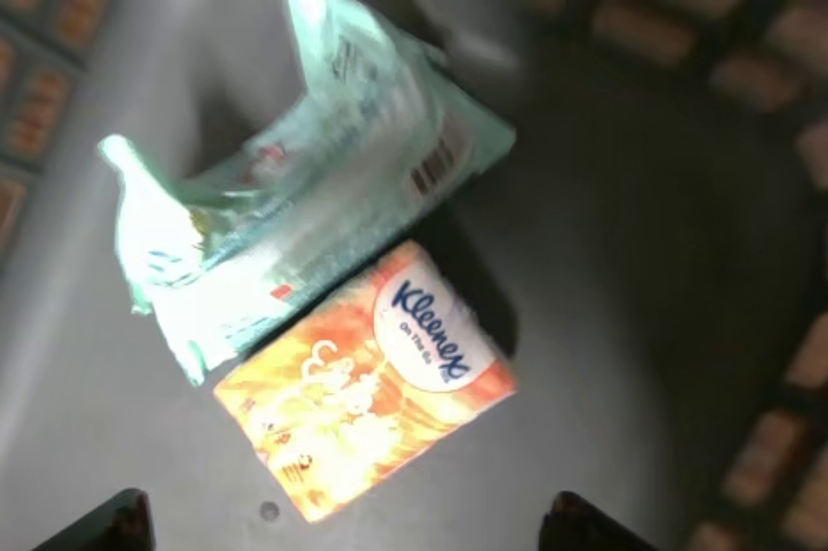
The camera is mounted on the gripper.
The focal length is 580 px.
If fog creeps into the image from the top edge, which of the glossy orange packet near (383, 371) or the pale green packet near (238, 240) is swallowed first?
The pale green packet.

If the glossy orange packet near (383, 371) were pushed sideways until it fit snugly against the pale green packet near (238, 240), which way would it travel in the photo, left or right?
Left.

If you pull the pale green packet near (238, 240) toward the centre of the photo, on which side of it are you, left or right?
Right.

